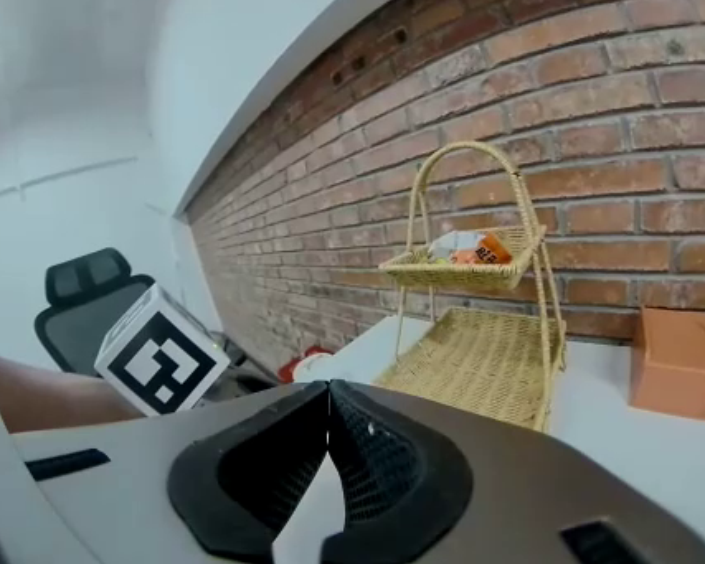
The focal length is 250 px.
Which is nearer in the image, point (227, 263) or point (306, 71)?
point (306, 71)

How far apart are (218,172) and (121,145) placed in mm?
1717

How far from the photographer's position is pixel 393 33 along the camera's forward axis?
37.0 cm

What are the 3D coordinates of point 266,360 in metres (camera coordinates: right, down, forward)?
(-0.588, 0.554, 1.646)

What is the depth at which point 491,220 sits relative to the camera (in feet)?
1.363

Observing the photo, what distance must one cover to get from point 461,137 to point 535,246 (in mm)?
279

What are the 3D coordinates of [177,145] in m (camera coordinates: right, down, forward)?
(-1.076, -0.836, 1.196)

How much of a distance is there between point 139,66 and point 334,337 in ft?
10.741

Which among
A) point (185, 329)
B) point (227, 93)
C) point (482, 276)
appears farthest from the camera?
point (227, 93)

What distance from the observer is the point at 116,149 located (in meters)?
1.610

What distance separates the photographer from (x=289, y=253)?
92.7 centimetres

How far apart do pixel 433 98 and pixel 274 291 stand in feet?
3.258

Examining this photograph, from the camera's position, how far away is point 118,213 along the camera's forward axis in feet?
5.658

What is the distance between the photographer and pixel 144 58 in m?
1.440

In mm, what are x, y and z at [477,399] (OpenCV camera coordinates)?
(171, 161, 311)

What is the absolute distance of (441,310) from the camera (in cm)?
55.5

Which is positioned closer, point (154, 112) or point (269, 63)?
point (269, 63)

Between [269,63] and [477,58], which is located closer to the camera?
[477,58]

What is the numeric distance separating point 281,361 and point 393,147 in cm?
131.8

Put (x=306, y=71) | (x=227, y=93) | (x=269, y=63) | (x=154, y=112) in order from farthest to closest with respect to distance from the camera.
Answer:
(x=154, y=112), (x=227, y=93), (x=306, y=71), (x=269, y=63)

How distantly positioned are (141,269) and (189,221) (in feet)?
2.200

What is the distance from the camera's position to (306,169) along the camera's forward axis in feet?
2.293

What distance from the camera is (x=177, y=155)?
4.089ft
